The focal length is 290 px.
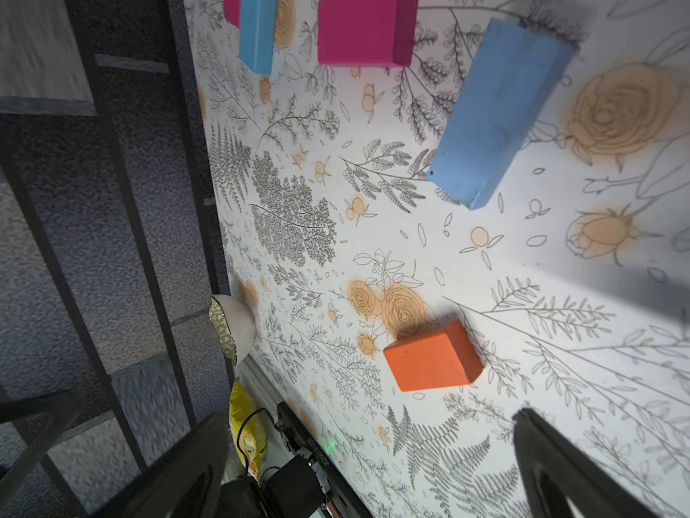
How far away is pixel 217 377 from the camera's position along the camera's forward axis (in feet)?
2.045

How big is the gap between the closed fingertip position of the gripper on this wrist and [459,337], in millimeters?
83

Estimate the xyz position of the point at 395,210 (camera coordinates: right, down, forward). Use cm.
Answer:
(3.2, -2.8, 17.9)

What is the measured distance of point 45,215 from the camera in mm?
379

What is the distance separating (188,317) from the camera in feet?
1.769

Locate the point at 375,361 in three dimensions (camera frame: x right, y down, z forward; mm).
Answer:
(26, 78, 234)

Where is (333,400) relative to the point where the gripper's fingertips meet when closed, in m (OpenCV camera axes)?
(-0.020, 0.091, 0.218)

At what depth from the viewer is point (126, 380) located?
1.655 ft

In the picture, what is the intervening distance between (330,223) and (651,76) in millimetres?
187

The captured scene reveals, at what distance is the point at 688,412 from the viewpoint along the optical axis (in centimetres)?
9.4

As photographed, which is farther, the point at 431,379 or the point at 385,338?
the point at 385,338

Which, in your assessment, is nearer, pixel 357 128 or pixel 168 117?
pixel 357 128

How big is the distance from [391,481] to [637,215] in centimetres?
27.3

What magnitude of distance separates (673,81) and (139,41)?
50.0 centimetres

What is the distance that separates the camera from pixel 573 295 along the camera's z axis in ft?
0.374

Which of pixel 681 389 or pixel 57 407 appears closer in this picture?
pixel 681 389

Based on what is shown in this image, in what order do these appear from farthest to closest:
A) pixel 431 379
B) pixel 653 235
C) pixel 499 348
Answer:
pixel 431 379 > pixel 499 348 > pixel 653 235

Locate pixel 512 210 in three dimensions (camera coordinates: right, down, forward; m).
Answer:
(0.076, -0.021, 0.125)

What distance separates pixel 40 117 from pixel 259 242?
26.6cm

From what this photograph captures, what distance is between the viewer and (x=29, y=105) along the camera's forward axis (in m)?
0.342

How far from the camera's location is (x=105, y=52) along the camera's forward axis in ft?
1.192

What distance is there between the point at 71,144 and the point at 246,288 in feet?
0.830

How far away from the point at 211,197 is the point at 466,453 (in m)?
0.480

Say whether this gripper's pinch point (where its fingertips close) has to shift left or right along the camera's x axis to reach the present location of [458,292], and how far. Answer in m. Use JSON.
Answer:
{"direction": "right", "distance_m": 0.055}

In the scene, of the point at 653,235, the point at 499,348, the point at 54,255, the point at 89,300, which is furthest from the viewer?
the point at 89,300

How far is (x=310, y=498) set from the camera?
0.363 metres

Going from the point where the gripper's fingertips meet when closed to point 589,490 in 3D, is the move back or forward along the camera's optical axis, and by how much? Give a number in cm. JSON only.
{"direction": "back", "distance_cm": 3.4}
